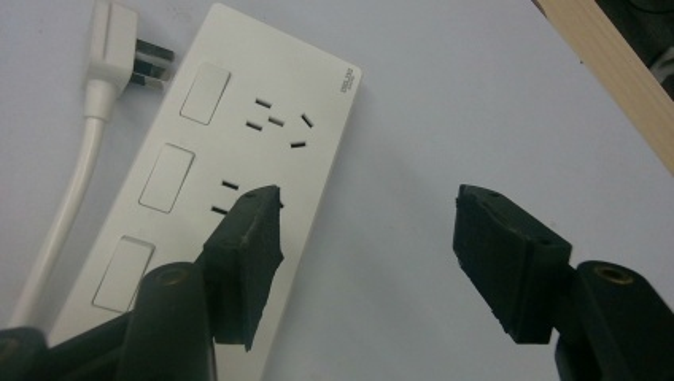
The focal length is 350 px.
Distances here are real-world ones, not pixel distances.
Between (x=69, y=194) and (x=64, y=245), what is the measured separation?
0.103 feet

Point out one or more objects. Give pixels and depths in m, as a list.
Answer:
- power strip [239,159]: 0.162 m
- plug [112,48]: 0.147 m

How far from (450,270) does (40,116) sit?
0.765 ft

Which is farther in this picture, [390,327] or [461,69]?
[461,69]

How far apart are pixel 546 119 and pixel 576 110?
31 mm

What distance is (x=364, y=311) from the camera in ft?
0.63

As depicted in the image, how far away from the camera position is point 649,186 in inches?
10.43

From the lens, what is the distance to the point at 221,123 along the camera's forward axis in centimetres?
16.3

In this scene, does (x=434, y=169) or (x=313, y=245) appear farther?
(x=434, y=169)

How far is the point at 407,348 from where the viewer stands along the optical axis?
0.20 meters

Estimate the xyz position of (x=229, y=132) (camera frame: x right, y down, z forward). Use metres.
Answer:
(-0.050, -0.027, 0.163)

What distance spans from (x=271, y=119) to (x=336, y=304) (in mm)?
104

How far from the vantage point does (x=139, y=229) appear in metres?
0.15

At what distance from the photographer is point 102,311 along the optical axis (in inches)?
5.51

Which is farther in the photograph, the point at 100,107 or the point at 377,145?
the point at 377,145

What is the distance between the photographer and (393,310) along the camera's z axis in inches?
7.77

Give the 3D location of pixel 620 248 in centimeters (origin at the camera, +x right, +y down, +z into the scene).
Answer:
(20.6, 4.2, 24.9)

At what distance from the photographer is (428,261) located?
0.21 meters
